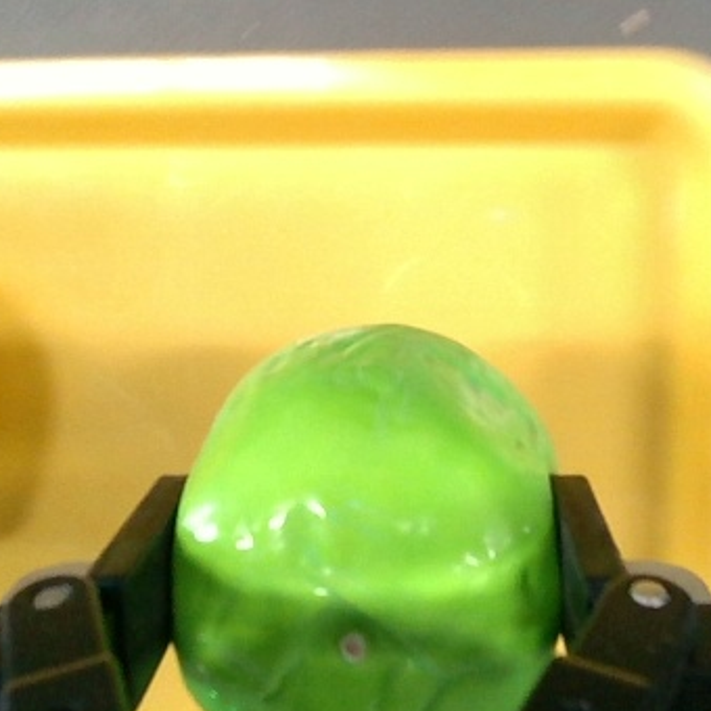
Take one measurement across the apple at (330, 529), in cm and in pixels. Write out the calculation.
Real span ~ 6.2 cm
Edges: (176, 529), (557, 529)
Apparent span = 557 - 176 = 381 px
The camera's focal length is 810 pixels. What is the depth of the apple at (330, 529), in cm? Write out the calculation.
Distance = focal length * real span / apparent span = 810 * 6.2 / 381 = 13.2 cm
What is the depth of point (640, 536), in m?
0.251
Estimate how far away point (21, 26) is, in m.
0.266
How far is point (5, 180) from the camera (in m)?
0.269
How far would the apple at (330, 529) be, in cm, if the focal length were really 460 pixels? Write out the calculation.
Distance = focal length * real span / apparent span = 460 * 6.2 / 381 = 7.5 cm
